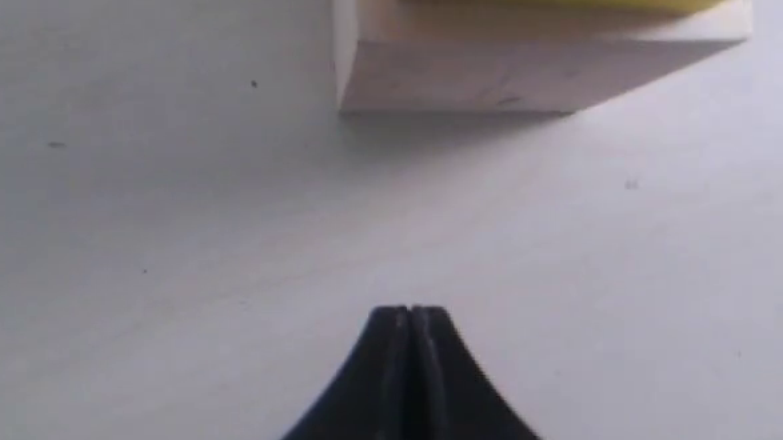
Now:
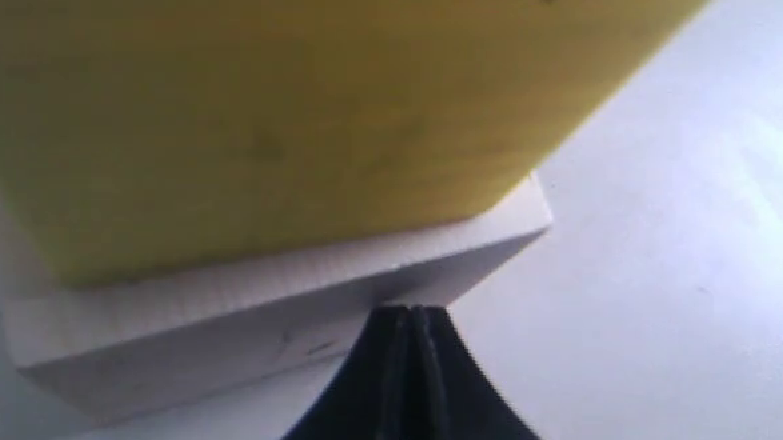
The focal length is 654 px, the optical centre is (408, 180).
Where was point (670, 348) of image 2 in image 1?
out of view
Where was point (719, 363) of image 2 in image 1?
out of view
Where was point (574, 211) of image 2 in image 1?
out of view
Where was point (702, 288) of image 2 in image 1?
out of view
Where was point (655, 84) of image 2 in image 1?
out of view
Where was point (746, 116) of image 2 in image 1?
out of view
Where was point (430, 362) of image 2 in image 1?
on the gripper
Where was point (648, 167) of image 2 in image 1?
out of view
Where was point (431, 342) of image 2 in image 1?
on the gripper
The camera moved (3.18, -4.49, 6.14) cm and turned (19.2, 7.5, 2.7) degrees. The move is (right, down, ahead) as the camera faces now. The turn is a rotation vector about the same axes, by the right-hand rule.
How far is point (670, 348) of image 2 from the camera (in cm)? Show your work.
Match in image 1: out of view, so can't triangulate
Depth by eye ≈ 19.3 cm
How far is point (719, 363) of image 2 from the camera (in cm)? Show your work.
Match in image 1: out of view, so can't triangulate
Depth by eye ≈ 19.5 cm
